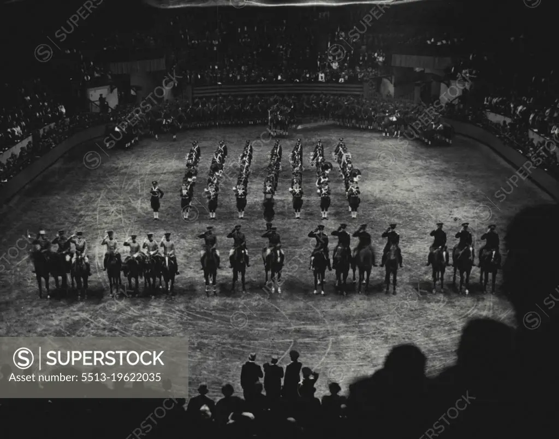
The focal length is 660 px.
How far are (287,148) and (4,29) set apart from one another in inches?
670

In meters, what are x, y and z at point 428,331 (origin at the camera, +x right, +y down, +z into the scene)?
(3.50, 2.62, 15.42)

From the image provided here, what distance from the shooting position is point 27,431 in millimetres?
8695

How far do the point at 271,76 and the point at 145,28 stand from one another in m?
11.1

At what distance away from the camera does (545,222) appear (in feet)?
73.5

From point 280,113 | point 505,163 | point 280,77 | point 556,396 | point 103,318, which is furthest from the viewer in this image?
point 280,77

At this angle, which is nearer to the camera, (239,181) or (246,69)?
(239,181)

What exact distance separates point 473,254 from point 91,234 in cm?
1259

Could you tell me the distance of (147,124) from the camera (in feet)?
129

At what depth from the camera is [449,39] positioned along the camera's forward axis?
147 feet

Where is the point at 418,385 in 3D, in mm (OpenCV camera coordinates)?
(2256, 2689, 10641)

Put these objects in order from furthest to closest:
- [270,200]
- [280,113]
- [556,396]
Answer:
[280,113] → [270,200] → [556,396]

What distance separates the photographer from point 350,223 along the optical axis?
2305 cm

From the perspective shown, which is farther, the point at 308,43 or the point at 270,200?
the point at 308,43

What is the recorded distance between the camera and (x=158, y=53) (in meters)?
48.1

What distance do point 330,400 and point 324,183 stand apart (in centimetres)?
1463

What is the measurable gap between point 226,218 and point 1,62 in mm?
19583

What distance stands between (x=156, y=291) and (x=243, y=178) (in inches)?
299

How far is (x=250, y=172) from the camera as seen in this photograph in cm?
3017

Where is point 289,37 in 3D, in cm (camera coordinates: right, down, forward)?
(75, -1433, 5194)

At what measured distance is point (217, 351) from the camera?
1454 cm

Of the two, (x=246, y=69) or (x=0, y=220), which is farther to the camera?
(x=246, y=69)

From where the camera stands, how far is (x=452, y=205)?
81.7 ft
